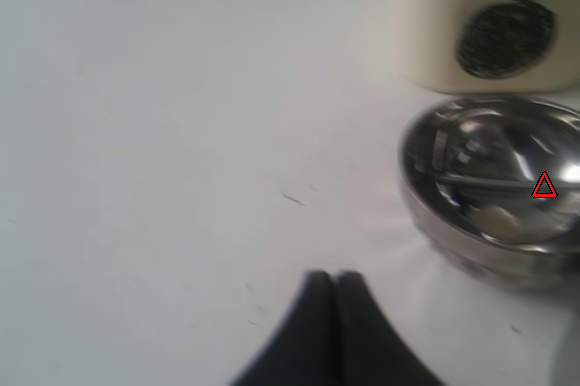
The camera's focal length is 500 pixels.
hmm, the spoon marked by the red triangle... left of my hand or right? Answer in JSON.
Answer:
{"value": "right"}
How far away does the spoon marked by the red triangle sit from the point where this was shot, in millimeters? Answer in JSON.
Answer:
{"value_mm": 256}
